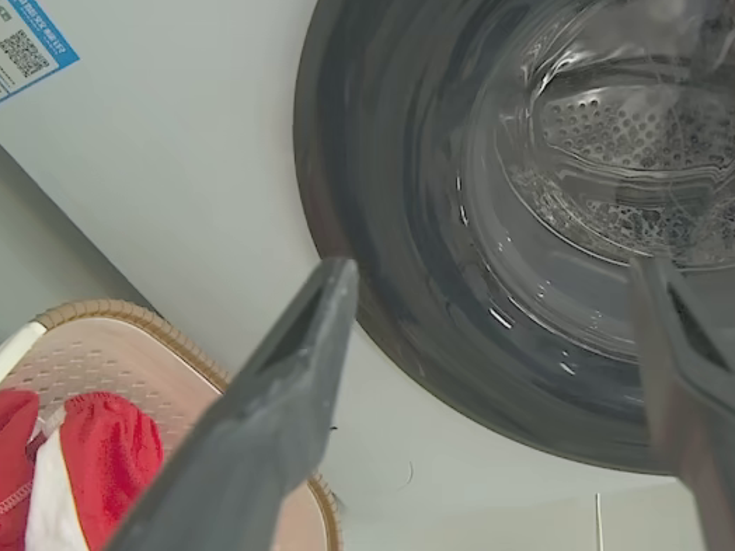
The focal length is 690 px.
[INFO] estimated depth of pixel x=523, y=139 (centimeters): 45.5
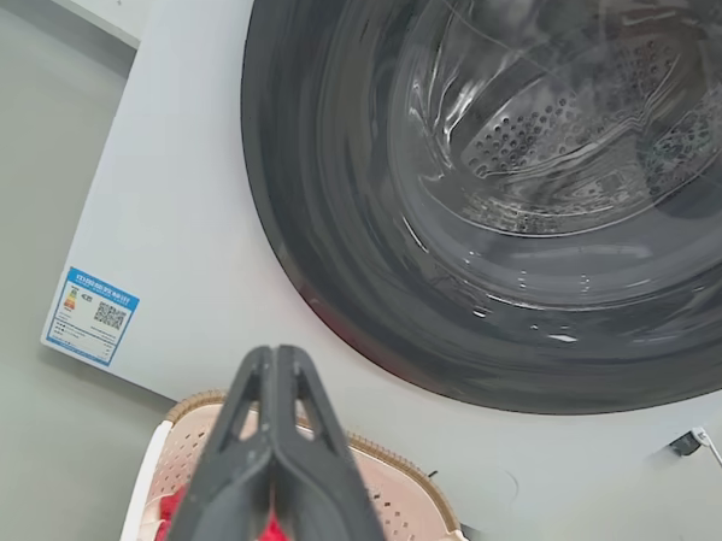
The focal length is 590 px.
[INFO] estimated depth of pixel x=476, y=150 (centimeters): 49.3
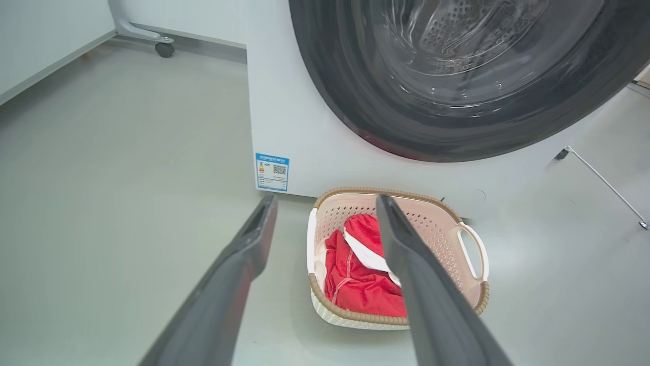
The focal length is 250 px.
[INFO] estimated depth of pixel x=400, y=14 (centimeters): 34.9
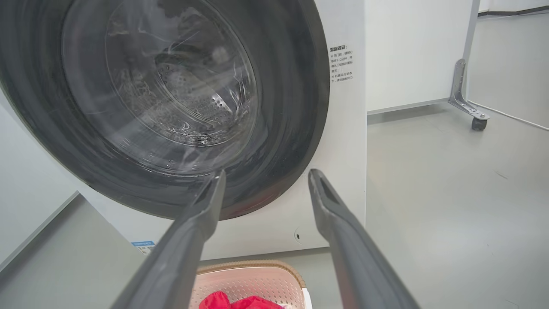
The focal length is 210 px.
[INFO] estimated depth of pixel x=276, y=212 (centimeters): 47.2
